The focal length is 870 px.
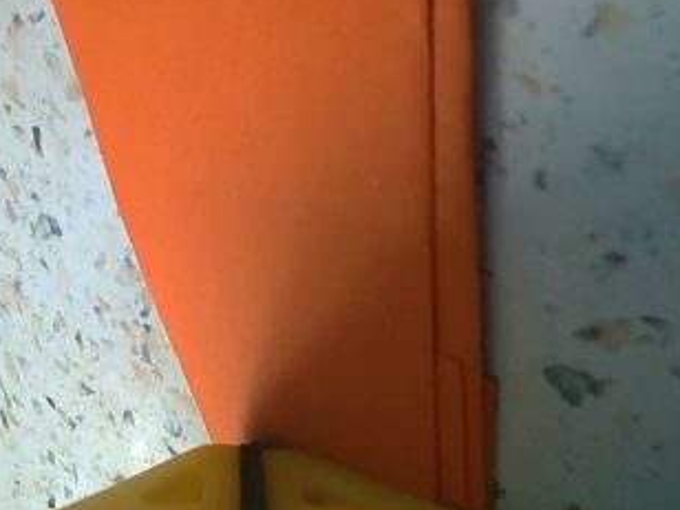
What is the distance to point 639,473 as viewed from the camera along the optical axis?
6.9cm

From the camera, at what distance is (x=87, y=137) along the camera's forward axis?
3.95 inches

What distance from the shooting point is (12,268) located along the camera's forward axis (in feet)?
0.397

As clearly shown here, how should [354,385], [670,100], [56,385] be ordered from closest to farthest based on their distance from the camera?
[670,100], [354,385], [56,385]

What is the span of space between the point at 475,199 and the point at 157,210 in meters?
0.039

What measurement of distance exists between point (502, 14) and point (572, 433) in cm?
3.3

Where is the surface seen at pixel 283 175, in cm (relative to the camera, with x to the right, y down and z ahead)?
(-0.5, -0.7, 7.9)

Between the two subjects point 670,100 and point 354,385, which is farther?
point 354,385

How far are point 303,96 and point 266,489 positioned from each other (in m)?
0.036

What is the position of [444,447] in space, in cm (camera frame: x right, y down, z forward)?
(0.9, 1.6, 7.8)

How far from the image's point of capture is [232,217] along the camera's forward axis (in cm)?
8.6

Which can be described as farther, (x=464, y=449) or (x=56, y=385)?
(x=56, y=385)

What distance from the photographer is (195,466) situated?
0.279 ft

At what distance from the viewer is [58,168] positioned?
0.348 feet

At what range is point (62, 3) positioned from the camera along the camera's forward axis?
0.307 ft

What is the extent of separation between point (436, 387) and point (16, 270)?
0.230 feet

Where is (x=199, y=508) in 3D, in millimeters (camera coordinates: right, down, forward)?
(-12, 22, 77)

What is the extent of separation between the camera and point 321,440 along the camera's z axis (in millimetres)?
88

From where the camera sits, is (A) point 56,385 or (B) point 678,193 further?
(A) point 56,385

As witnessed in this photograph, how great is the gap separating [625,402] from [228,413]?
0.045 metres

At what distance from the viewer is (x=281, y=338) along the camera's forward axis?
87 mm

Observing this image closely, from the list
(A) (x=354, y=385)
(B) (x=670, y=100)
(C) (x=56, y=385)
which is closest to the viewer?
(B) (x=670, y=100)
